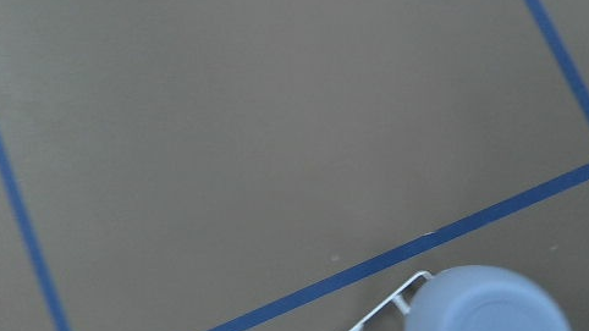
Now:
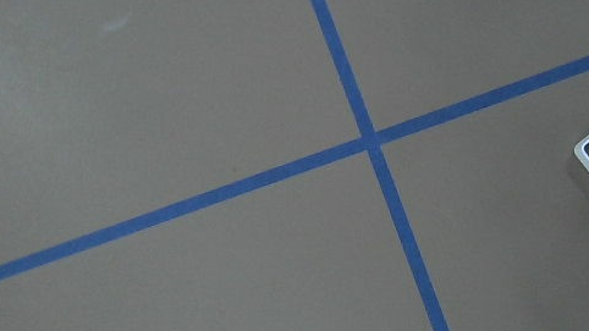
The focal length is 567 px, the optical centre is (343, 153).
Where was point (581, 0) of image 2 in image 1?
[284, 236]
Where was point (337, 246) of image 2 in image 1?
out of view
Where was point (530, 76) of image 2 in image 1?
[238, 317]
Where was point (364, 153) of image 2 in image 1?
out of view
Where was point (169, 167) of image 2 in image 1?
out of view
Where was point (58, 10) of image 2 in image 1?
out of view
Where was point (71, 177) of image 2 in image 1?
out of view
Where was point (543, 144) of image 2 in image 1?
out of view
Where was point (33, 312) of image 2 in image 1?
out of view
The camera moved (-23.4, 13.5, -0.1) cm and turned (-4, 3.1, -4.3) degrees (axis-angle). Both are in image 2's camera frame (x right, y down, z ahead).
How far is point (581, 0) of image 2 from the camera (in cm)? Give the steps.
Same point in image 1: (284, 236)
Lens distortion: small
With the camera's turn undone = (284, 236) rotated by (4, -3.1, 4.3) degrees = (249, 191)
Shift in x = 249 - 581 = -332 px
Pixels from centre = 249 - 343 = -94 px
Depth = (focal length * move right - pixels from centre * move ahead) / shift = (567 * (-23.4) - (-94) * (-0.1)) / (-332) = (-13267.8 - 9.4) / (-332) = -13277.2 / (-332) = 40.0 cm
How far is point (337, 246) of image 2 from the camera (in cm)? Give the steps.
Same point in image 1: out of view, so can't triangulate
Estimated depth: about 39.7 cm
